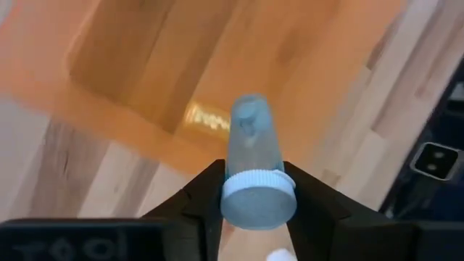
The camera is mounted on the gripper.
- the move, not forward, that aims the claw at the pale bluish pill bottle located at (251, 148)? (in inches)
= left: 0.1, then up: 0.7
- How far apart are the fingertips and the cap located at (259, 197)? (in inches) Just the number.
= 1.3
